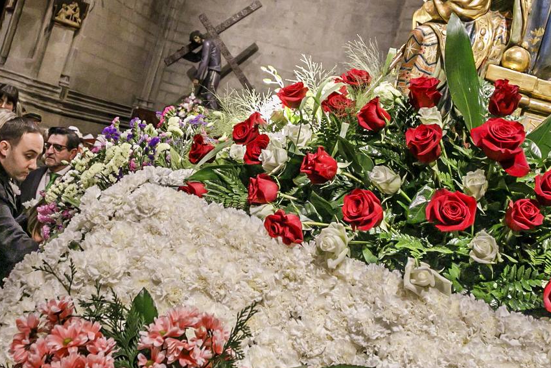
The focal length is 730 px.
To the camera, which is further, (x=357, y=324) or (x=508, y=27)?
(x=508, y=27)

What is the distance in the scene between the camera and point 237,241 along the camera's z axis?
1724mm

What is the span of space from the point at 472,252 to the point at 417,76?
68cm

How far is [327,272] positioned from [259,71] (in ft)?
33.7

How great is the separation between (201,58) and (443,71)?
9.03m

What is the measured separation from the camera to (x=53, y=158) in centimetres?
429

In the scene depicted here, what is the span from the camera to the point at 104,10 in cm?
1045

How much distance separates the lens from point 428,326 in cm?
162

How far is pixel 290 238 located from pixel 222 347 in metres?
0.39

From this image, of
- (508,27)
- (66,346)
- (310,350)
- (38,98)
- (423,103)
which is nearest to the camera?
(66,346)

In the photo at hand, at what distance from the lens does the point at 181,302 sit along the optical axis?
5.18 feet

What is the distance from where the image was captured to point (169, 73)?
1204 centimetres

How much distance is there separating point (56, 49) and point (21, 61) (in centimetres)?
53

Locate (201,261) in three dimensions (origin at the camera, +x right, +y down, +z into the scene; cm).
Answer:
(-17, 17, 165)

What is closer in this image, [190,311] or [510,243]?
[190,311]

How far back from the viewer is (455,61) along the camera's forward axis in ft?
6.31

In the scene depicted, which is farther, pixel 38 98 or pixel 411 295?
pixel 38 98

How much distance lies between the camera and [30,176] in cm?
457

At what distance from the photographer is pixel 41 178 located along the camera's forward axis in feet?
14.9

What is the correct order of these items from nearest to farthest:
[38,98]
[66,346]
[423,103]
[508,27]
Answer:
[66,346] → [423,103] → [508,27] → [38,98]

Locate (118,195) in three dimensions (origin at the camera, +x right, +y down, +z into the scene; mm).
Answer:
(-398, 29, 1814)

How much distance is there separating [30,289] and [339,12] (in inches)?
410

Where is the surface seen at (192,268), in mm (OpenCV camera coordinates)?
(-188, 183, 1631)
